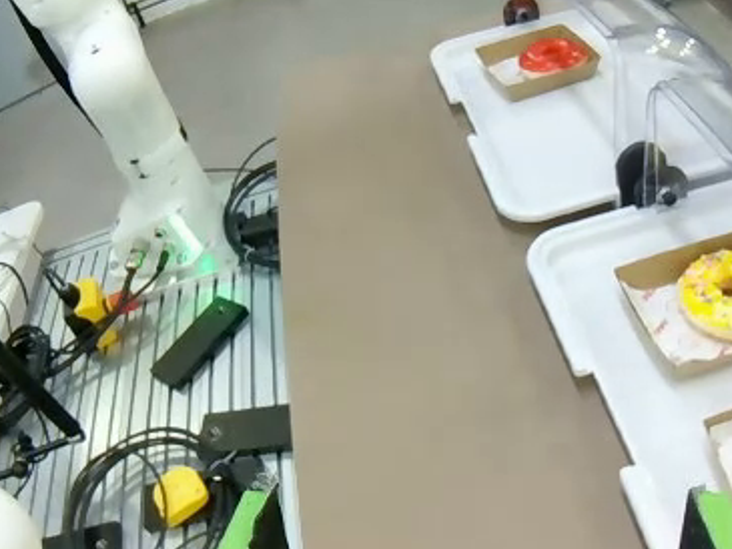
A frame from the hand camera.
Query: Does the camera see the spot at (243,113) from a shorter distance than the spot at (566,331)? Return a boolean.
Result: false
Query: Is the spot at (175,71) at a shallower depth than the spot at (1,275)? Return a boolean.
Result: false
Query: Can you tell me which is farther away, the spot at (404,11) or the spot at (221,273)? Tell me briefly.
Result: The spot at (404,11) is farther.
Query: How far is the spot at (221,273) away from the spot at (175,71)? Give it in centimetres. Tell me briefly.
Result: Somewhere around 273.0 cm.
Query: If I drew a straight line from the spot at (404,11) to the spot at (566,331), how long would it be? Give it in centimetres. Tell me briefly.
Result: Just about 295.6 cm.
